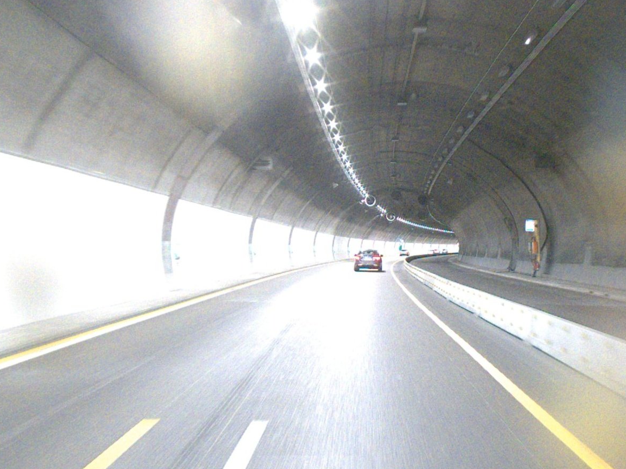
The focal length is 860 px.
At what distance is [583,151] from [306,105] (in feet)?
37.1

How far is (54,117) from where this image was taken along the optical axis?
1692 cm

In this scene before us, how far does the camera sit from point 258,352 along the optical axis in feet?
41.3

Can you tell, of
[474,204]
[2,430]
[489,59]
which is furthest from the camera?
[474,204]

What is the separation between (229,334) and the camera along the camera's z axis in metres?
15.2

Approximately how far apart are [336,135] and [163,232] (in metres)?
19.8

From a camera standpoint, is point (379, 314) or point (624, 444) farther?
point (379, 314)

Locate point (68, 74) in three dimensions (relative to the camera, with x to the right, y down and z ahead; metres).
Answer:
(-4.48, -2.80, 16.23)

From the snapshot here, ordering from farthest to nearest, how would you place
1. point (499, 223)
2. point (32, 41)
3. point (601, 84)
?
point (499, 223) → point (601, 84) → point (32, 41)

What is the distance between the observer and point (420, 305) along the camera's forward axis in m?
23.2

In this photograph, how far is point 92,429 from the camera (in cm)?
730

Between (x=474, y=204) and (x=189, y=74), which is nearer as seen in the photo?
(x=189, y=74)

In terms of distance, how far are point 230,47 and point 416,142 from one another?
3456cm

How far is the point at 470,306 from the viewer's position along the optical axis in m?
21.3

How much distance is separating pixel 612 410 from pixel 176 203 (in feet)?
76.9

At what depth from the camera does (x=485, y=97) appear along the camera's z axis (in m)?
35.3

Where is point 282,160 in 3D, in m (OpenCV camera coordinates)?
(-1.57, -3.63, 44.57)

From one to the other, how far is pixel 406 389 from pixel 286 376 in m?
1.74

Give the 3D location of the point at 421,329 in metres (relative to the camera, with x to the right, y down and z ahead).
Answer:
(2.04, 1.71, 16.13)

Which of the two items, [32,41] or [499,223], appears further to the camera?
[499,223]

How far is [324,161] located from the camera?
183 ft

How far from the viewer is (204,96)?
2442 centimetres

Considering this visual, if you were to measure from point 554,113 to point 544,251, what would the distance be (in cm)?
1764
